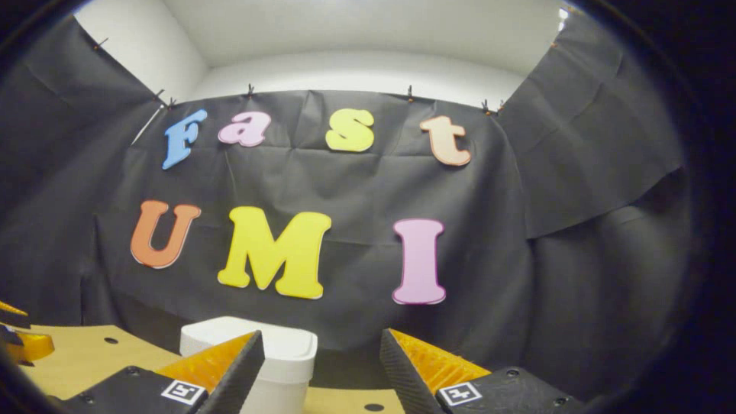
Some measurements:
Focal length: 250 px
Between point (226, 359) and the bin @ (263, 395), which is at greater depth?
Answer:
The bin @ (263, 395).
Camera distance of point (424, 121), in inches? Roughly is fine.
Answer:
39 in.
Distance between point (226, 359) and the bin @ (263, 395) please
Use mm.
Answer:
217 mm.
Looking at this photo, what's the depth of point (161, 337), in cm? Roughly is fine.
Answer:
49 cm.
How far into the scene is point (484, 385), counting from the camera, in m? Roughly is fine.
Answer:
0.06 m.
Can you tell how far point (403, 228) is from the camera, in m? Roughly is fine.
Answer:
0.75 m.
